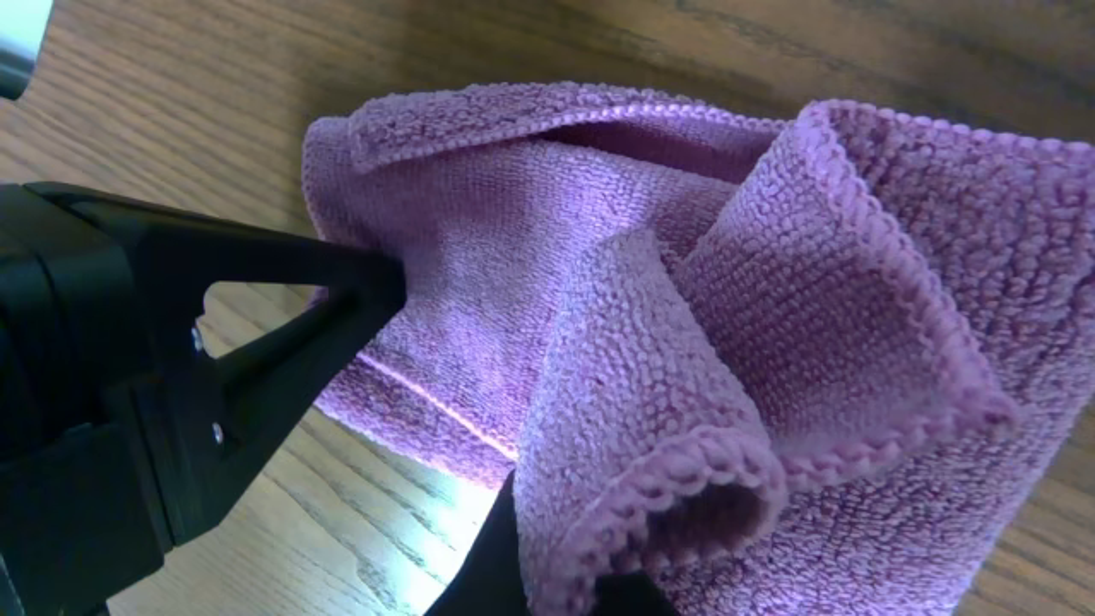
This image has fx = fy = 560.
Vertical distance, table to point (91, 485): 0.091 metres
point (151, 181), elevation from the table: 0.000 metres
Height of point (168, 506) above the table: 0.077 metres
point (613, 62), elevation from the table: 0.000 metres
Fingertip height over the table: 0.059 metres
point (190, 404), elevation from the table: 0.073 metres
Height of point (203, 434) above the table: 0.070 metres
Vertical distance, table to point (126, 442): 0.085 metres
